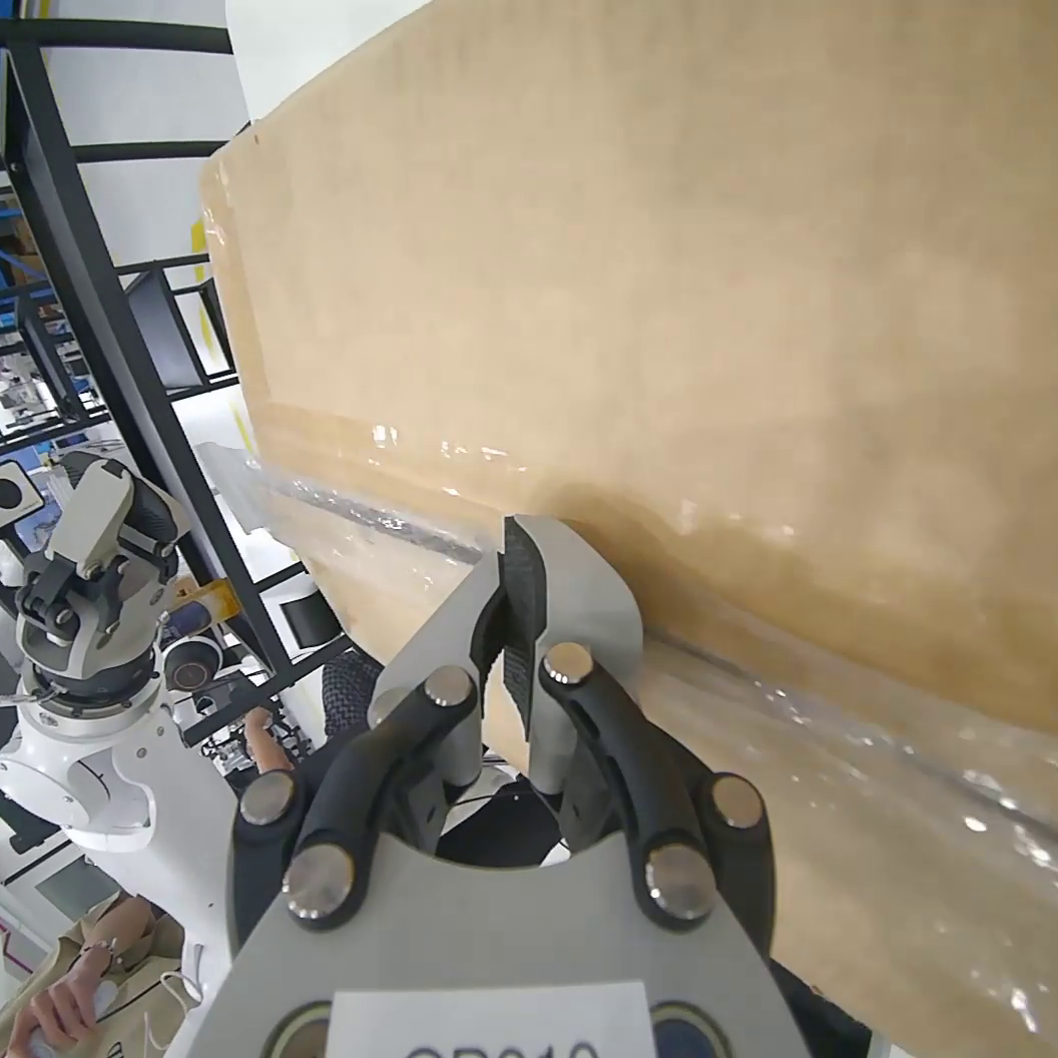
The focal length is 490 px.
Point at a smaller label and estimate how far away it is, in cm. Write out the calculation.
Location: (574, 1019)
Edge pixels: (331, 1019), (649, 1019)
Size in the image = 649 - 331 = 318 px
True size: about 3.0 cm
Distance = focal length * true size / size in the image = 490 * 3.0 / 318 = 4.6 cm
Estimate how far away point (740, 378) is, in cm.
8.0
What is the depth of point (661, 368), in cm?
8.8
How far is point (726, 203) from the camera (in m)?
0.069
